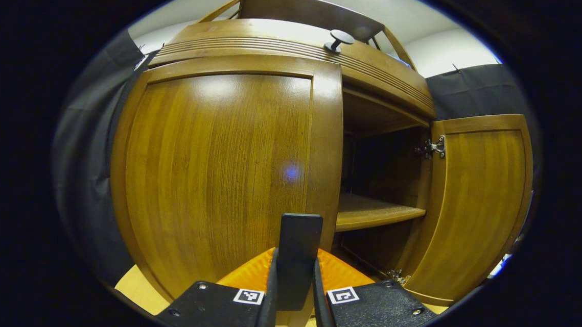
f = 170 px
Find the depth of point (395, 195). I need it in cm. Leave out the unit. 32.8
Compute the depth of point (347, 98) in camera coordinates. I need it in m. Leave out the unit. 0.205
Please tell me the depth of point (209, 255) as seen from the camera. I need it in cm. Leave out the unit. 13.4
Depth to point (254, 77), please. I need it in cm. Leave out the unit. 14.3
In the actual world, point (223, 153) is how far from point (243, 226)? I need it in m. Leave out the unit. 0.081
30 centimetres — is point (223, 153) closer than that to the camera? yes
